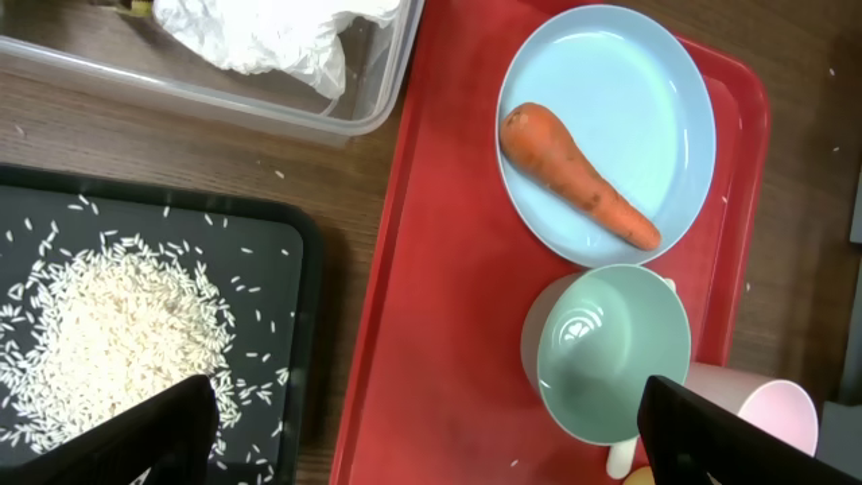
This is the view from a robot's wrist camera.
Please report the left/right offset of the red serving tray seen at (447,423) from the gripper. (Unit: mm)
11 mm right to line up with the red serving tray seen at (447,423).

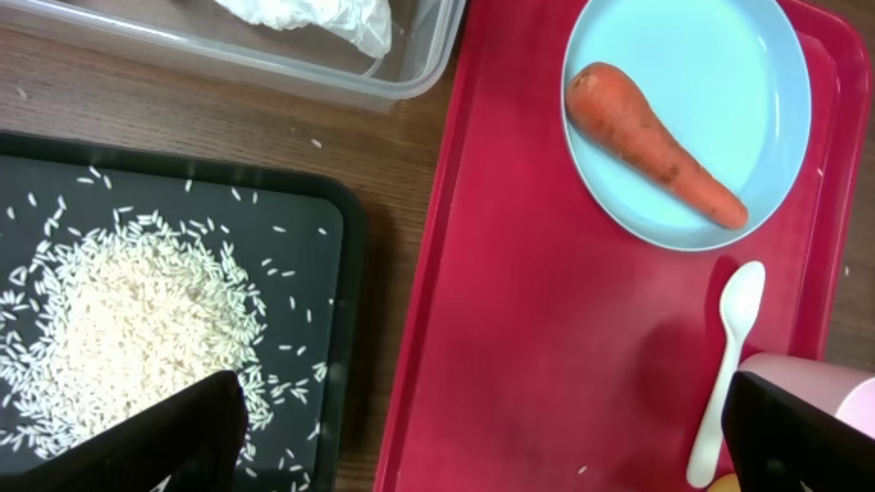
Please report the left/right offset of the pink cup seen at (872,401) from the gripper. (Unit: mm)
214 mm right to line up with the pink cup seen at (872,401).

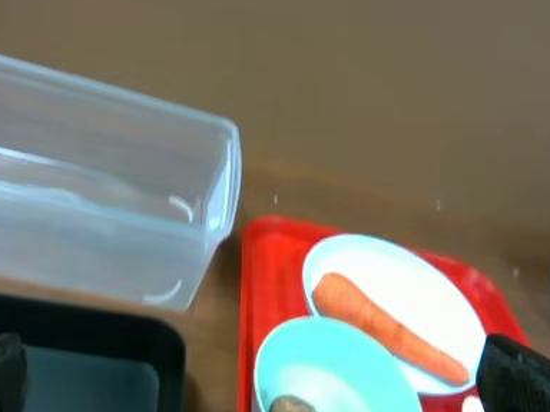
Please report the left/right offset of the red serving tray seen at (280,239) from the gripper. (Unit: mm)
24 mm right to line up with the red serving tray seen at (280,239).

